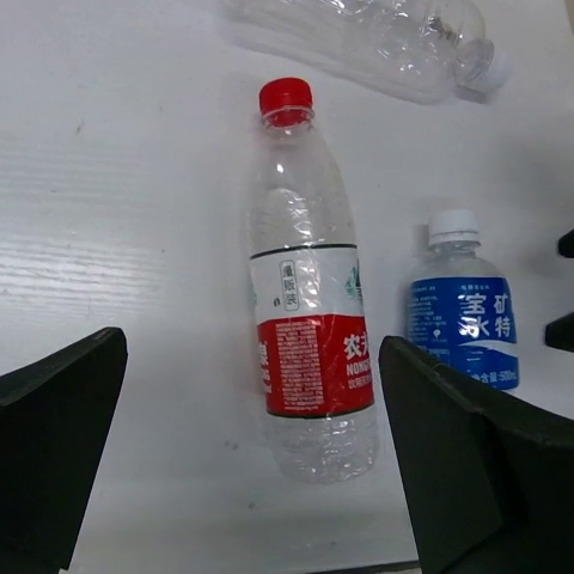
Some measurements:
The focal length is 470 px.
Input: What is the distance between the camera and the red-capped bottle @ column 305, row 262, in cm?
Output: 24.5
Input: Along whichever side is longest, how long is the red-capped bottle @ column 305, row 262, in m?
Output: 0.226
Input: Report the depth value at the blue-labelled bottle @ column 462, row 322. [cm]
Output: 27.6
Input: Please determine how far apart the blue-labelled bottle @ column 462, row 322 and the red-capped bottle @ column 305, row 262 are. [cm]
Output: 10.5
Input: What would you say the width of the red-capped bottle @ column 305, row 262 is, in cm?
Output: 5.8
